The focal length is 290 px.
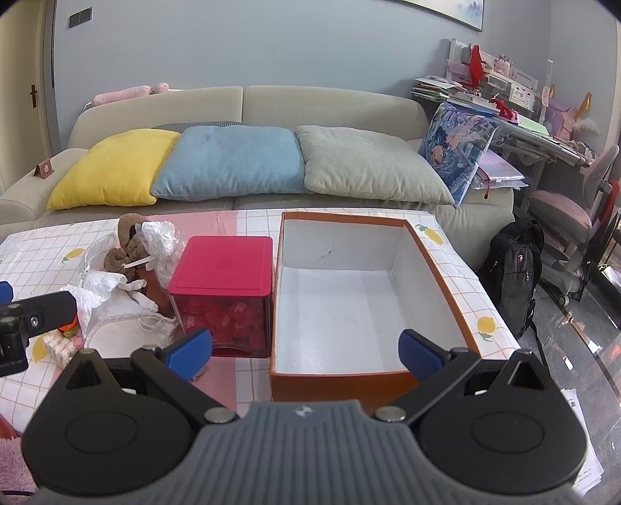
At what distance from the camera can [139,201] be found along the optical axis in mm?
680

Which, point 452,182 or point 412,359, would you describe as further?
point 452,182

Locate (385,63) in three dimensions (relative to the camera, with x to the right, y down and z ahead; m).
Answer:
(0.442, -1.120, 1.322)

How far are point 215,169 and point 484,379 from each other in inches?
29.75

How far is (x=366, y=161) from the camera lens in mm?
763

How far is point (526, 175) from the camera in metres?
1.614

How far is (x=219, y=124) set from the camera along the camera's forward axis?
3.843ft

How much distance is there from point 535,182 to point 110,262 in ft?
8.010

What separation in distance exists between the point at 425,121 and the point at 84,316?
5.419ft

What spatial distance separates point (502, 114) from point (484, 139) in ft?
1.546

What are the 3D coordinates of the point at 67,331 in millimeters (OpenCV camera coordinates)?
(-349, 101, 307)

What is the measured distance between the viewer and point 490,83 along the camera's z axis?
120.3 centimetres

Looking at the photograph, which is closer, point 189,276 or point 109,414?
point 109,414

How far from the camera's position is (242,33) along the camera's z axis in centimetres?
113.6

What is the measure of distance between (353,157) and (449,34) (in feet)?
4.587

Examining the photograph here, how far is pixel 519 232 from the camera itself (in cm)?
85.7

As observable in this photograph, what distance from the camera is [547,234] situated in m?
1.220

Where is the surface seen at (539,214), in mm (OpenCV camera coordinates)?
(1213, -251, 1152)

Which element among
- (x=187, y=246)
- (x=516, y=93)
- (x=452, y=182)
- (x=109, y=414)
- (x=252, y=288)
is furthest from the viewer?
(x=516, y=93)

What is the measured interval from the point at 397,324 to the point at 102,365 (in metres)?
0.431

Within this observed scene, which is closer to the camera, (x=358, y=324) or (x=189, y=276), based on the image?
(x=189, y=276)

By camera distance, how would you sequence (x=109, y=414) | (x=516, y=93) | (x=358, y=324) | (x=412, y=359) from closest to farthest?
(x=109, y=414) → (x=412, y=359) → (x=358, y=324) → (x=516, y=93)

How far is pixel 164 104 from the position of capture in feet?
3.806
